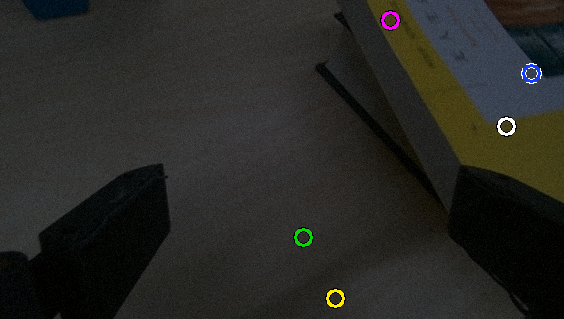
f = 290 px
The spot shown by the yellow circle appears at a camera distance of 12cm.
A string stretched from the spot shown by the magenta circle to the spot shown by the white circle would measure 6cm.
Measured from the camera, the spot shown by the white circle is 11cm away.
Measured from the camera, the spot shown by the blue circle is 12cm away.
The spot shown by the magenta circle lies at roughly 12cm from the camera.
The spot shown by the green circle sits 13cm from the camera.
